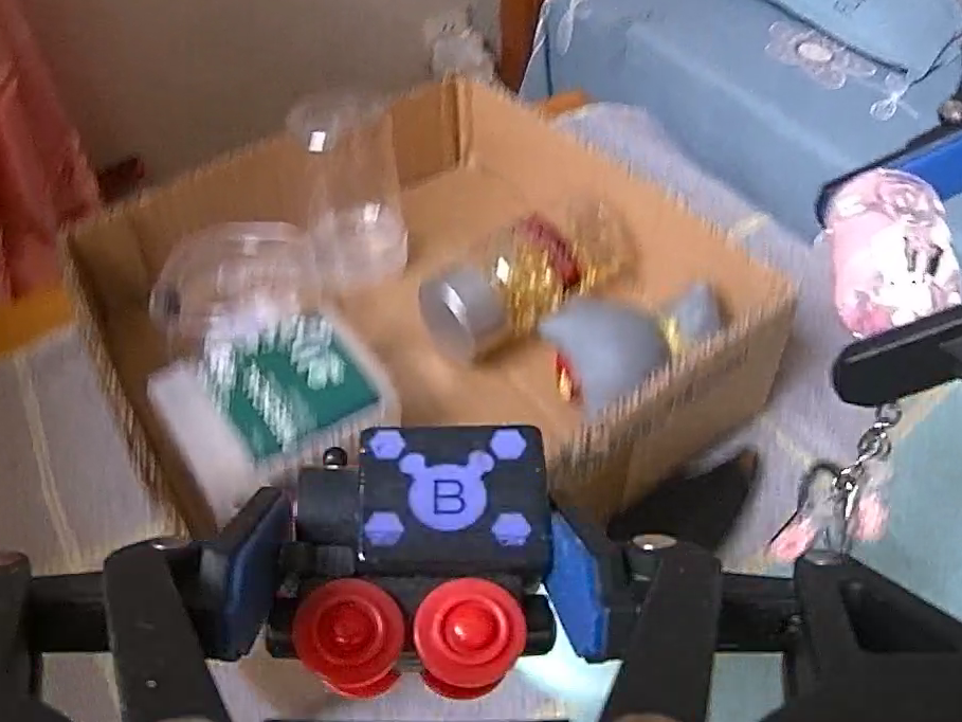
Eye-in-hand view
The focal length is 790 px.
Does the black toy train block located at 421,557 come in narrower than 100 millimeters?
yes
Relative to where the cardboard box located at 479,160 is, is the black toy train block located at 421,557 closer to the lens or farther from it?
closer
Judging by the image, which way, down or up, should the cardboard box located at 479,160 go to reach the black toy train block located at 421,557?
down
